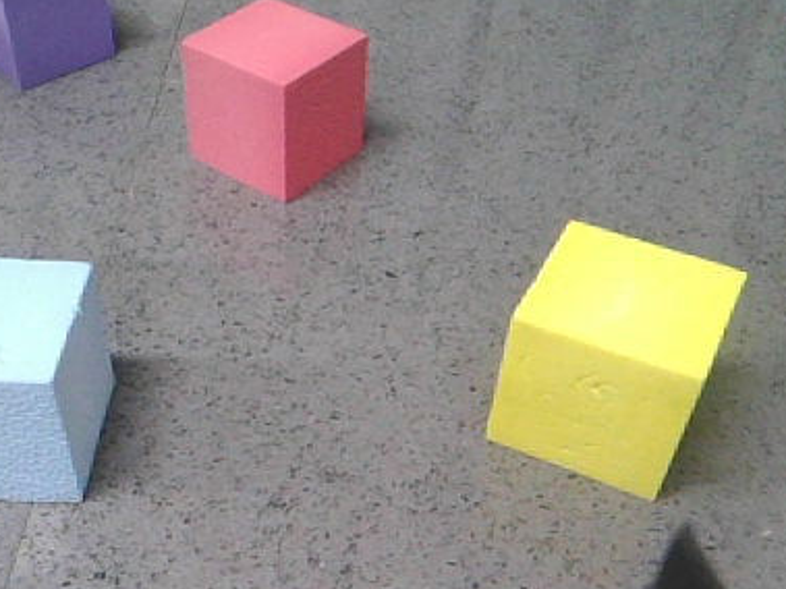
**Question:** Moving the red cube at (272,73) away from the photo's centre by pushing: which side is the pusher on, right or left?
**Answer:** right

**Question:** After a top-bottom mirror of this image, would the red cube at (272,73) sit in the left or right half?
**Answer:** left

